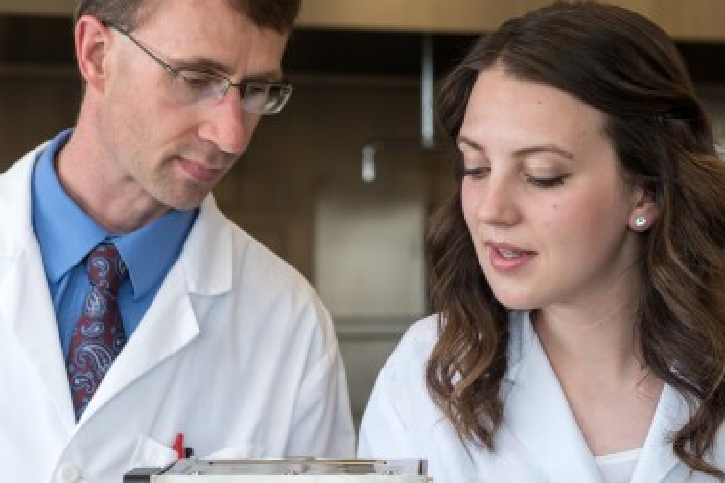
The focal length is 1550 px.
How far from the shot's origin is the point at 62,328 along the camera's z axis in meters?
1.82

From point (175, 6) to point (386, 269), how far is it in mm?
2597

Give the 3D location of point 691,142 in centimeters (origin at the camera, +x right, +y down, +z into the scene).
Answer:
(36, -11, 170)

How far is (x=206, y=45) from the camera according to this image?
5.61 ft

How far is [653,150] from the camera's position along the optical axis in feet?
5.47

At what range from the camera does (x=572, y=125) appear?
162 cm

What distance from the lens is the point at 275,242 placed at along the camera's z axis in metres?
4.24

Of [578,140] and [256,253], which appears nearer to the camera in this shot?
[578,140]

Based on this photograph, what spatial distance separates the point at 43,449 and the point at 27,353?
0.11 meters

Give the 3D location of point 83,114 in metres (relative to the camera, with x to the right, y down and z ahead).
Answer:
(-0.34, -0.15, 1.87)

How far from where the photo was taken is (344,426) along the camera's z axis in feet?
6.28

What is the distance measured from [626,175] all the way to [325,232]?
8.66 ft

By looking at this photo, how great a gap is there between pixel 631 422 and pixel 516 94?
38cm

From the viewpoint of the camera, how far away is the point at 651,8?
3.86 m

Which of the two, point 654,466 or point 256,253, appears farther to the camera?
point 256,253

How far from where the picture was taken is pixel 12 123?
161 inches

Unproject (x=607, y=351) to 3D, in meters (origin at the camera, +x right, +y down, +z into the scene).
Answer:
(0.27, 0.12, 1.73)

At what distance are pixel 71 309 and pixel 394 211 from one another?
8.19ft

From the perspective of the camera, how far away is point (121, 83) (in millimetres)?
1759

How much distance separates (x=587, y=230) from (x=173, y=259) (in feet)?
1.73
